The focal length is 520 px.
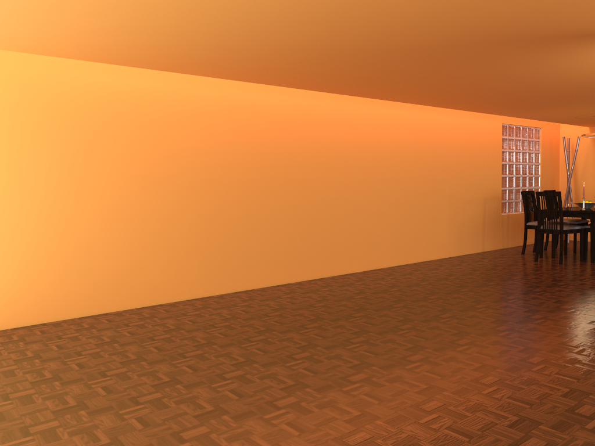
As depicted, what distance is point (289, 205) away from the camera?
4.81 m

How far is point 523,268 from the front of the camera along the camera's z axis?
5.42 meters

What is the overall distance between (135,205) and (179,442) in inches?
94.8

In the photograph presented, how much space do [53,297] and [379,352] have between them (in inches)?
89.8

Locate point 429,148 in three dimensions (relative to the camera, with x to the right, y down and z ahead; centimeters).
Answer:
(155, -88, 605)

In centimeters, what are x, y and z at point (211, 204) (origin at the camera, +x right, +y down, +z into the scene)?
(-72, -15, 430)

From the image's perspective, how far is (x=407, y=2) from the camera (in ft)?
7.61

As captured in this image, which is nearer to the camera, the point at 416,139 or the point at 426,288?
the point at 426,288

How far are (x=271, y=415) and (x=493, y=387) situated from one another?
0.99 meters

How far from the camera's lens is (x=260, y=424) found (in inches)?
76.8

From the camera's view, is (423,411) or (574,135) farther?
(574,135)

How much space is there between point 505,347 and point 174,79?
3038 millimetres

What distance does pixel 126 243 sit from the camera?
3868mm

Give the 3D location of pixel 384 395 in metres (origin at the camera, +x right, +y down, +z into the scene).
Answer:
(0.37, 0.74, 2.19)

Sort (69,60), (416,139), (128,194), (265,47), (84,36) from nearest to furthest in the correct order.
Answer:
(84,36), (265,47), (69,60), (128,194), (416,139)

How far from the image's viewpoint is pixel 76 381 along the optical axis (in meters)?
2.44

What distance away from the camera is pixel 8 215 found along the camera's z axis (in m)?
3.38

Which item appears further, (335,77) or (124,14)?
(335,77)

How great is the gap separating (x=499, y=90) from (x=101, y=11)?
3.47 meters

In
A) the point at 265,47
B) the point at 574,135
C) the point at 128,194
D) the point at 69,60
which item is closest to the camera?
the point at 265,47

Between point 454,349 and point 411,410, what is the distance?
0.84 meters

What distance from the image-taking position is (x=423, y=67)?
358cm

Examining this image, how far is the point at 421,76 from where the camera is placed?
389cm
